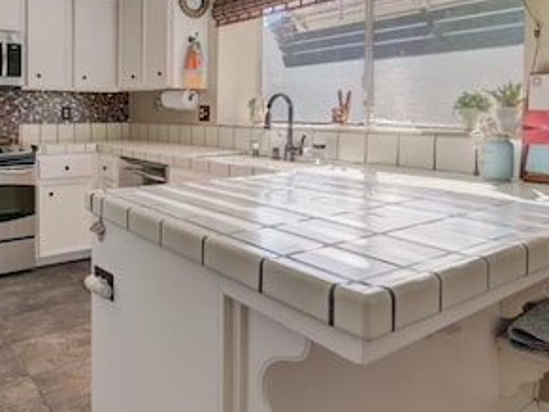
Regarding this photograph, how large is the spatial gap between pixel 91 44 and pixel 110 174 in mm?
1114

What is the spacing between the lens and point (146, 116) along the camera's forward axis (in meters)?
4.28

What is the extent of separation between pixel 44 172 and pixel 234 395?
297cm

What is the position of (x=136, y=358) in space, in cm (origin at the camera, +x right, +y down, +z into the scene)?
(-34, 37, 121)

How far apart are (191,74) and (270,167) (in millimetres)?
1362

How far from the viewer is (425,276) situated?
0.79 metres

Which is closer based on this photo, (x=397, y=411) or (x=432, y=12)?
(x=397, y=411)

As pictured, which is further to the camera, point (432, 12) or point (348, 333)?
point (432, 12)

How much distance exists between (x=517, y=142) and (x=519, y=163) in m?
0.10

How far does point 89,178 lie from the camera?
3719 millimetres

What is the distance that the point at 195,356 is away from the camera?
3.37 ft

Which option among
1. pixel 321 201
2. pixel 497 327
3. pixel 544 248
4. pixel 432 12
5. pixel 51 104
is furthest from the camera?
pixel 51 104

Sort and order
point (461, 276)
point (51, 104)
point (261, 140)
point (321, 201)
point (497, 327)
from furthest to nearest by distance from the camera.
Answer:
point (51, 104) → point (261, 140) → point (497, 327) → point (321, 201) → point (461, 276)

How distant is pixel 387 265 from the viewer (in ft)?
2.71

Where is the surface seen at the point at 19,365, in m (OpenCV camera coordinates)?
(-1.14, 0.72, 2.11)

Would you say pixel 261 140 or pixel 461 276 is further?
pixel 261 140

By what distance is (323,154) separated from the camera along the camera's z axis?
2829 mm

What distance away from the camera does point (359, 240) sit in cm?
97

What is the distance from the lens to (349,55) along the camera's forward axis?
2.98 meters

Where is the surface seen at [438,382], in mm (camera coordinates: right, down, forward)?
(431, 490, 1579)

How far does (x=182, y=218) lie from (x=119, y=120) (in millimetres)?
3685

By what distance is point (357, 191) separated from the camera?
1575mm

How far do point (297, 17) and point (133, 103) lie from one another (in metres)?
1.86
